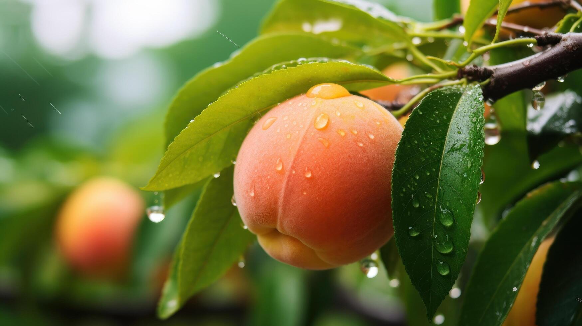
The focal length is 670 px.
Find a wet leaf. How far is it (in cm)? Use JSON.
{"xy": [238, 114], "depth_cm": 25.4}
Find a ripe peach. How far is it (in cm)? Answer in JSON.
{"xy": [319, 178], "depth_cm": 22.9}
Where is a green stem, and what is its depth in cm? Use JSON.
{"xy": [422, 96], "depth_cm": 26.8}
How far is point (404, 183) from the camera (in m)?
0.223
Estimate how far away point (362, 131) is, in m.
0.235
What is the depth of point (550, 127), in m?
0.303
